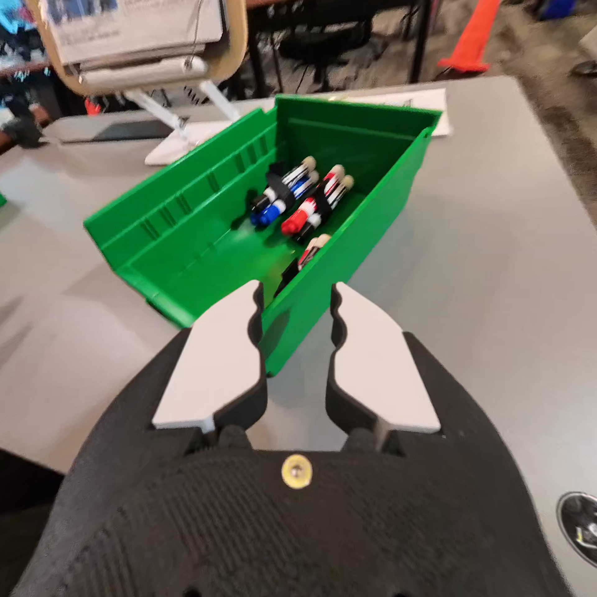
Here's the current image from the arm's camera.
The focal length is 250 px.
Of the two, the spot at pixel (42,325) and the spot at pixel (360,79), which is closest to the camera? The spot at pixel (42,325)
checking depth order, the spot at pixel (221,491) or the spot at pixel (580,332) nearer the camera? The spot at pixel (221,491)
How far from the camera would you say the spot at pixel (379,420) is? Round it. Approximately 0.06 m
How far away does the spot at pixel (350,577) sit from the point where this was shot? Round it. Approximately 0.04 m
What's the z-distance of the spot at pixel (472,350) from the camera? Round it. Approximately 0.21 m
